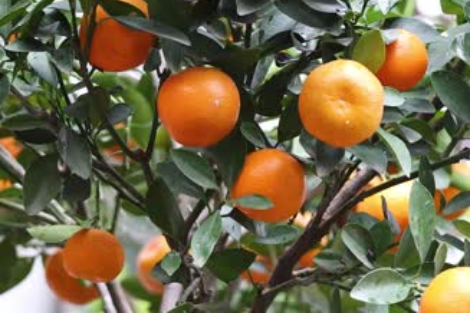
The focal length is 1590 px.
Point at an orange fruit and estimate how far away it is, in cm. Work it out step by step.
Location: (341, 104)
Opposite edges: (331, 144), (352, 61)
Size in the image = sqrt((352 - 331)**2 + (144 - 61)**2) = 86 px
True size ~ 4.4 cm
Distance = focal length * true size / size in the image = 1590 * 4.4 / 86 = 81.3 cm
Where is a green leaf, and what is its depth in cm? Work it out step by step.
Location: (421, 218)
Opposite edges: (417, 183), (424, 257)
Size in the image = sqrt((424 - 417)**2 + (257 - 183)**2) = 74 px
True size ~ 4.0 cm
Distance = focal length * true size / size in the image = 1590 * 4.0 / 74 = 85.9 cm
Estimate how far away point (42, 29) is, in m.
0.888
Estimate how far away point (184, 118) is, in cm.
83.3
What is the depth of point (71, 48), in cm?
88.9
